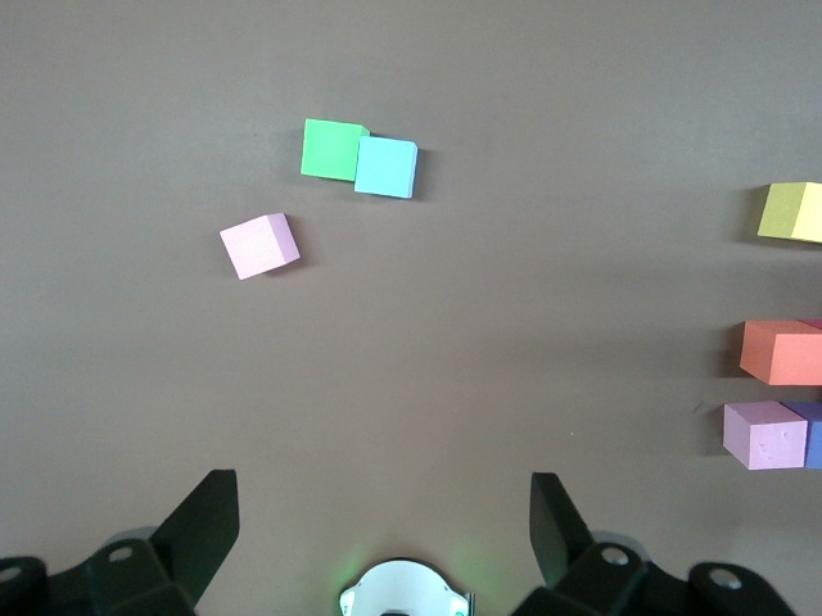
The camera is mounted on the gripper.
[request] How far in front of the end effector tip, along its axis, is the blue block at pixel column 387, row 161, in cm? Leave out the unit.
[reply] 39.2
